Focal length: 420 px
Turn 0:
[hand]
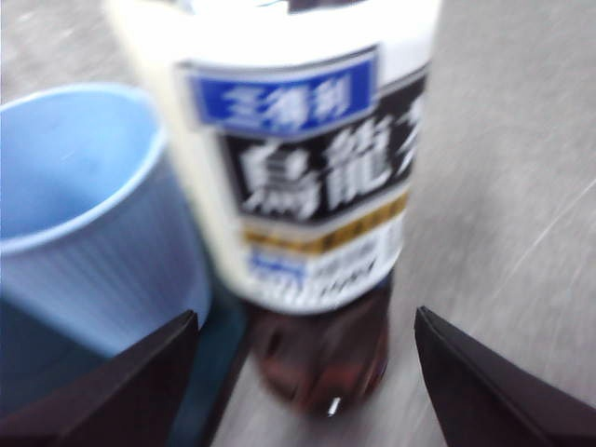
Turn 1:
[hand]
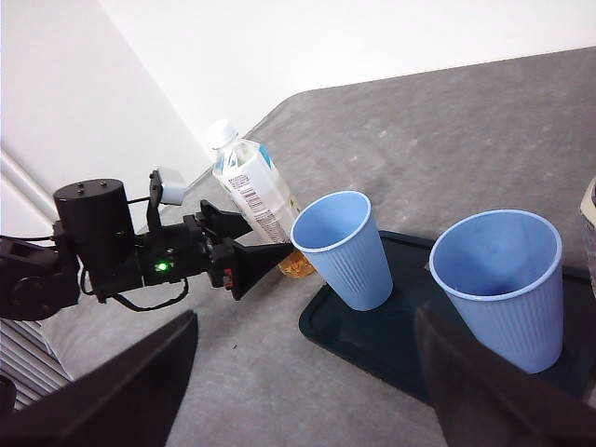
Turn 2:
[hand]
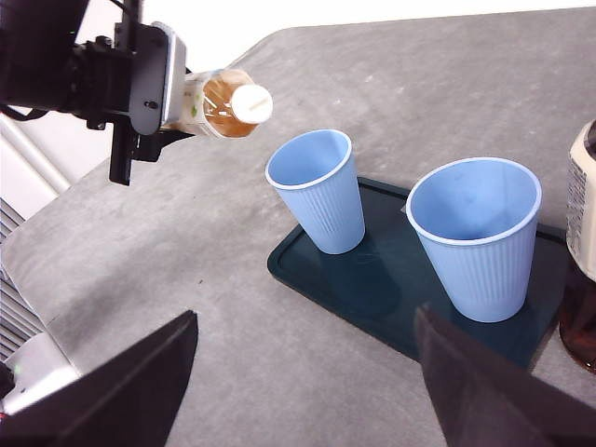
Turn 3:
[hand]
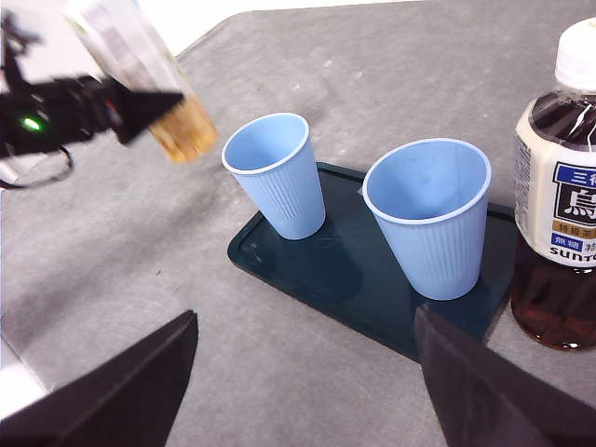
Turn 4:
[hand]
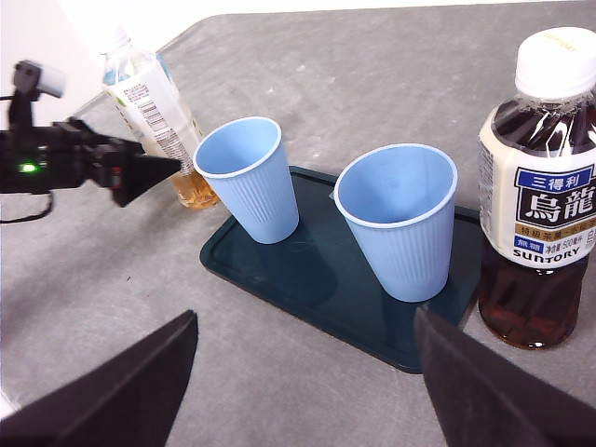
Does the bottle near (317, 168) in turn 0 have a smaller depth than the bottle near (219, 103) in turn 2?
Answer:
yes
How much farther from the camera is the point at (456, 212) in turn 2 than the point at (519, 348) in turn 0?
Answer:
12.7 cm
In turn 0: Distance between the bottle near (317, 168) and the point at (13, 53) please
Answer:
about 45.2 cm
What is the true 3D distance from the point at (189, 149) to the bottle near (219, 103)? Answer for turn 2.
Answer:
about 42.1 cm
